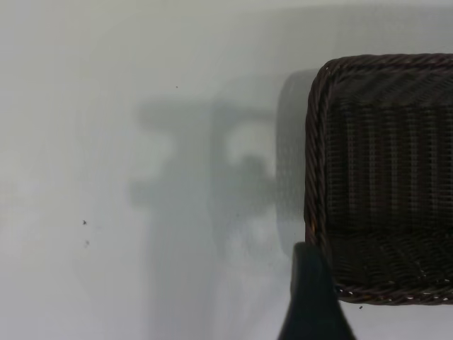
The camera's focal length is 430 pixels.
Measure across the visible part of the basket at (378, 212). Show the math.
True size ≈ 18.9 cm
Edges: (378, 56), (378, 304)
Size in the image = 304 - 56 = 248 px
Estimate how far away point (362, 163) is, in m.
0.42
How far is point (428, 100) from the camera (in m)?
0.41
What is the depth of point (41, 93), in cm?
42.5
